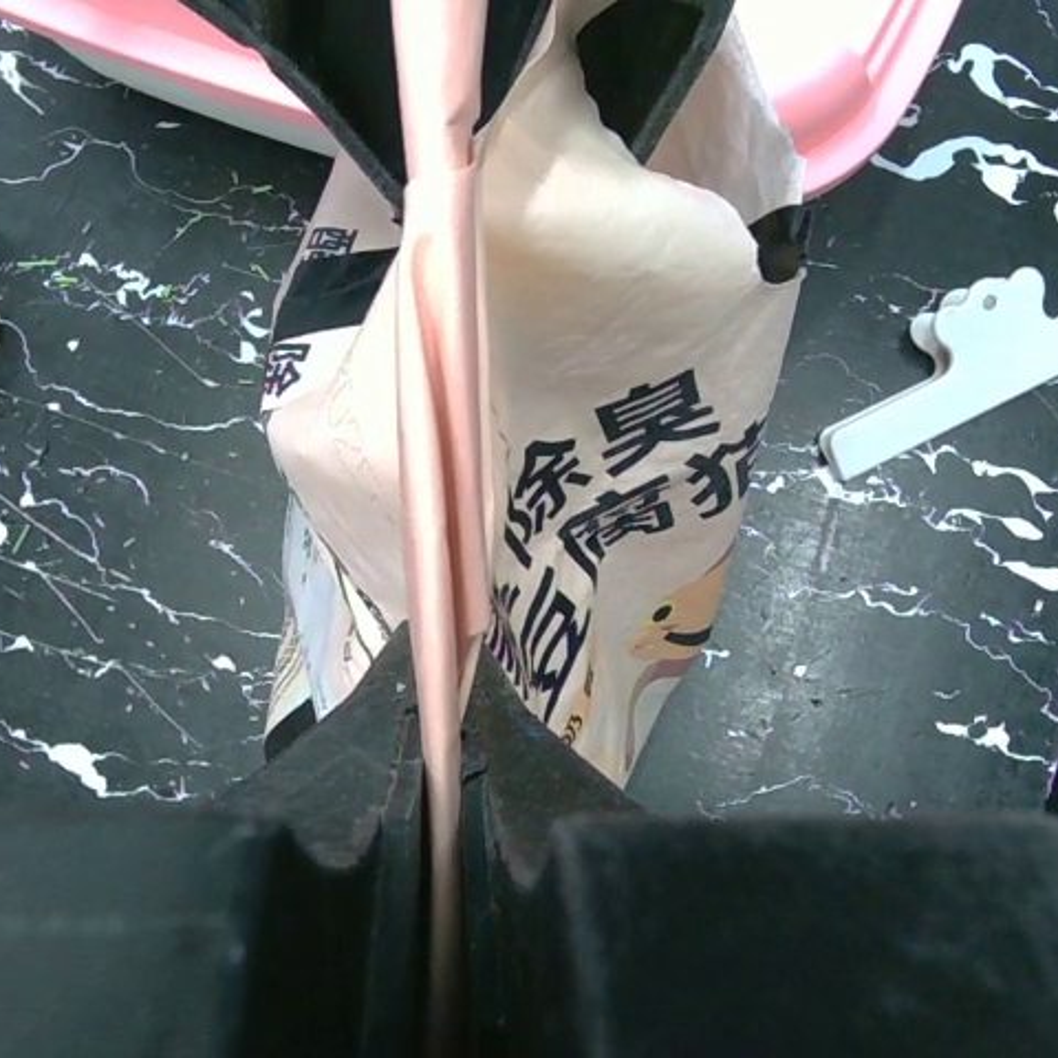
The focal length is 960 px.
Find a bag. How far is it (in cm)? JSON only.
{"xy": [556, 512], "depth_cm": 17.7}
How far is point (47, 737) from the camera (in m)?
0.370
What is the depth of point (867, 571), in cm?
35.8
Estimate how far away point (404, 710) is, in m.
0.108
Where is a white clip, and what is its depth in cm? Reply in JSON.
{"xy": [992, 340], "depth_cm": 35.3}
